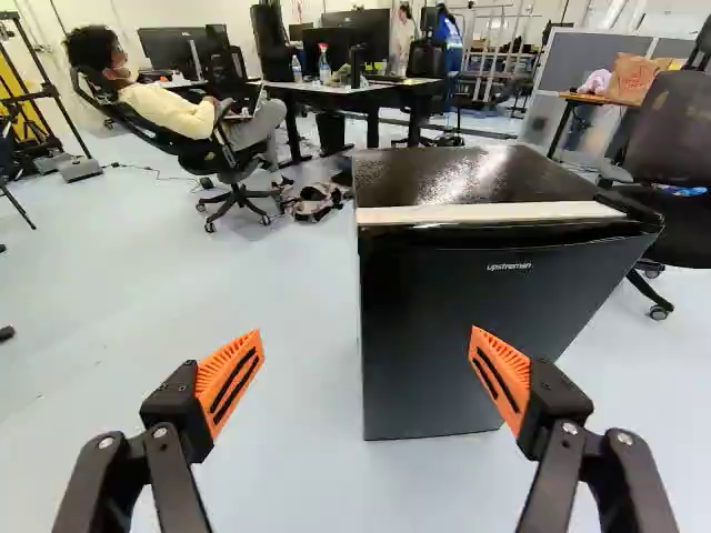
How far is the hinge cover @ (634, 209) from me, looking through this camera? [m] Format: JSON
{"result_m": 0.41}
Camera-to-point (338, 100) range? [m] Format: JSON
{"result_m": 1.68}
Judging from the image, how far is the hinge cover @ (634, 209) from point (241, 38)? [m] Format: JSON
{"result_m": 6.99}
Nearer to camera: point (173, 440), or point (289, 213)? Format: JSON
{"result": "point (173, 440)"}
